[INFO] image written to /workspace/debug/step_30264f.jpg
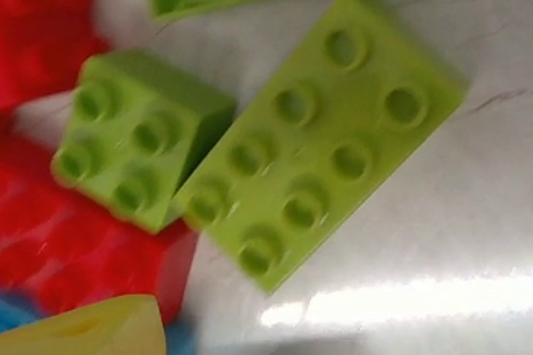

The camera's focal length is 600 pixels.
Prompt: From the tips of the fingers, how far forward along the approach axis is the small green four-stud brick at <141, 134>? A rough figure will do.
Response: about 5 cm

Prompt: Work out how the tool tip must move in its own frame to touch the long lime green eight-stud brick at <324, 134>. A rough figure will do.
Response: left 1 cm, up 1 cm and forward 4 cm

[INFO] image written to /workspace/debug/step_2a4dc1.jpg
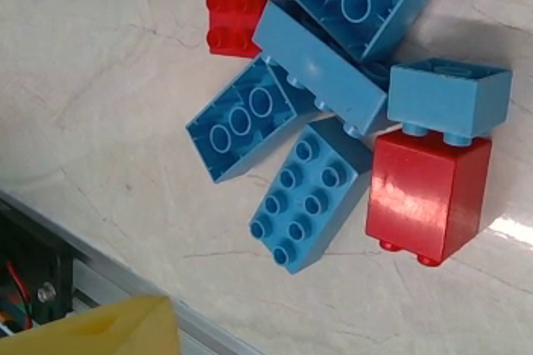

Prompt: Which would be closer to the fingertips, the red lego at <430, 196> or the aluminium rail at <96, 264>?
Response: the red lego

